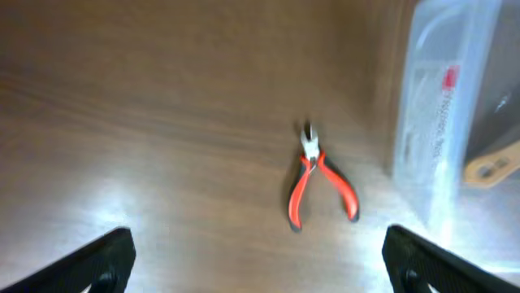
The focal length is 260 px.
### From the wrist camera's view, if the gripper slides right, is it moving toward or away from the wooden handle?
Toward

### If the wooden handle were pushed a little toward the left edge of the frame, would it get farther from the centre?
No

